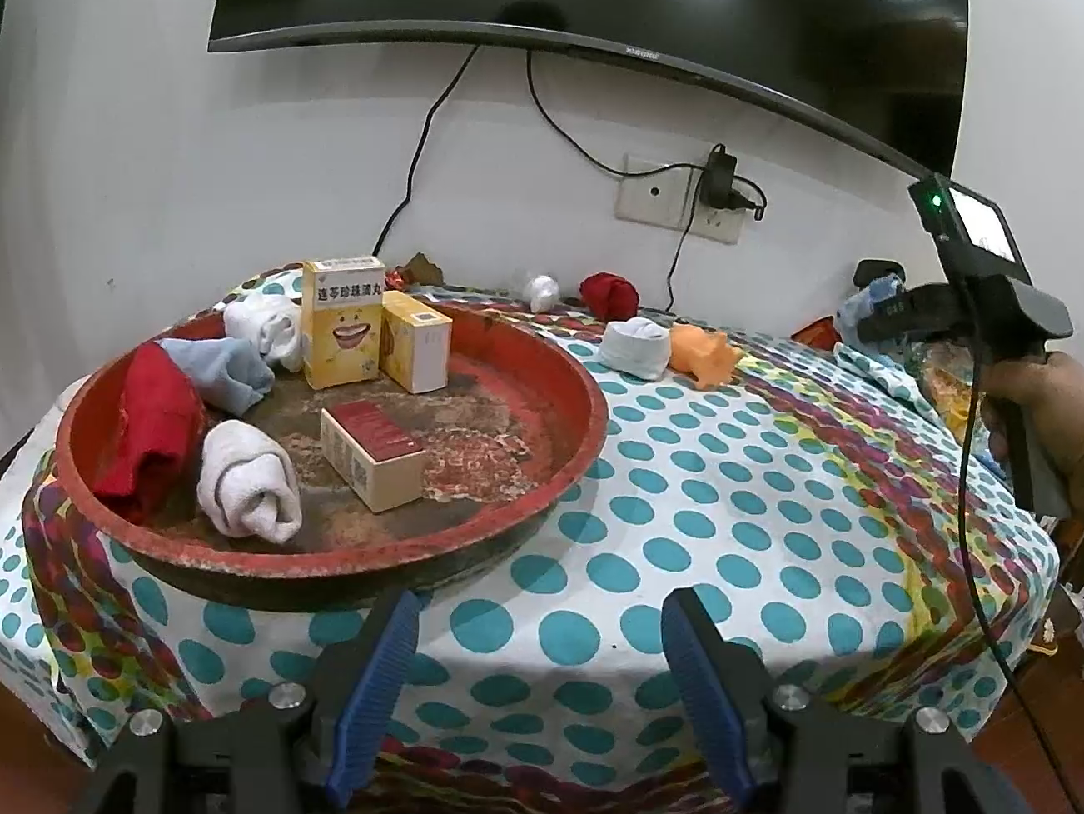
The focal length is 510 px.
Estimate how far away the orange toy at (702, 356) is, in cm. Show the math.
Real size ≈ 5.1 cm
Endpoints: (696, 388), (708, 332)
Size in pixels = √((708 − 696)² + (388 − 332)²) = 57 px
Distance = focal length × real size ÷ size in pixels = 510 × 5.1 ÷ 57 = 45.6 cm
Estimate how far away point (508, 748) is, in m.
0.232
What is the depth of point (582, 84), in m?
0.495
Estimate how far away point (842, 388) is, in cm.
54.1
